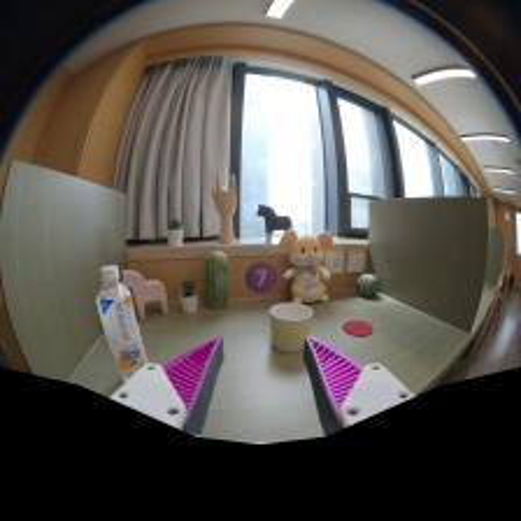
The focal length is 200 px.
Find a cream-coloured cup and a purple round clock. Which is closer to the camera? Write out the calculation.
Cream-coloured cup: at (289, 326), depth: about 39.4 cm
Purple round clock: at (261, 277), depth: about 74.5 cm
Comparison: 39.4 < 74.5
Closer to the camera: cream-coloured cup
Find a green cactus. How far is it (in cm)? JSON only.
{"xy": [217, 277], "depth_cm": 62.1}
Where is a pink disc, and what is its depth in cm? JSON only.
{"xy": [357, 329], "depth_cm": 48.9}
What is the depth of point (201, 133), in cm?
89.8
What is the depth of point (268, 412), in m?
0.244
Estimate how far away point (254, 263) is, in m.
0.732
